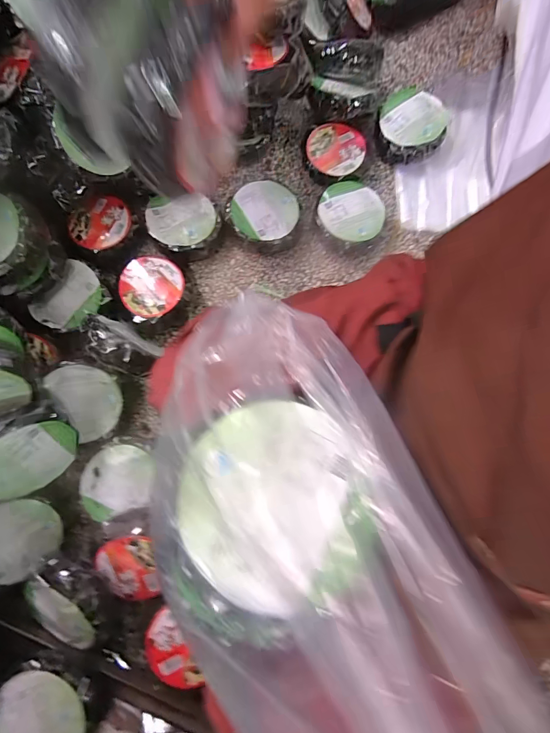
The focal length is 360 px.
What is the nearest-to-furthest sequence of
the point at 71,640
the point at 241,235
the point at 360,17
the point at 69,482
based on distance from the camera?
the point at 71,640
the point at 69,482
the point at 241,235
the point at 360,17

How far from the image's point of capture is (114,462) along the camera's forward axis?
0.692 m

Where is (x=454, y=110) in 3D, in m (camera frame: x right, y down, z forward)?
(0.445, -0.634, 0.909)

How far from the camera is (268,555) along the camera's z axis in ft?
0.850

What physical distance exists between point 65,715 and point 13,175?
94.6 centimetres

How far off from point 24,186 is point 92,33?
1.925 feet

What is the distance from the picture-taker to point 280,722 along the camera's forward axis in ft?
0.596

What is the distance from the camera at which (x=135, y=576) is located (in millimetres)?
644

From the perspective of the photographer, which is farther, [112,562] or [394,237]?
[394,237]

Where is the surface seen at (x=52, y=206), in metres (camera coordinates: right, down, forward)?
(-0.482, -0.347, 0.776)

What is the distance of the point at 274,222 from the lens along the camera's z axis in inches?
32.77

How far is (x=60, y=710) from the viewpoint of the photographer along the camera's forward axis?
21.59 inches

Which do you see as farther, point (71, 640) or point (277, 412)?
point (71, 640)

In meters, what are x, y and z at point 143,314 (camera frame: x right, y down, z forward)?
(-0.287, -0.114, 0.782)

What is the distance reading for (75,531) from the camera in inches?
28.46

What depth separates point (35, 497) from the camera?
0.655 meters

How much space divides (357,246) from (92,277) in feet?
1.992

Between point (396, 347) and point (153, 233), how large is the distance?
0.656 m

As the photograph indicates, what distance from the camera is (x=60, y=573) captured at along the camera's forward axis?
0.581 metres

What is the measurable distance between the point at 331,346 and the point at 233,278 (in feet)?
2.243

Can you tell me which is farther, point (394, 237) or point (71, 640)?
point (394, 237)

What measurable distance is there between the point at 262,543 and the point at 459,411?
180 mm

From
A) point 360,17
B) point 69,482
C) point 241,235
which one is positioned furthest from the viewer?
point 360,17
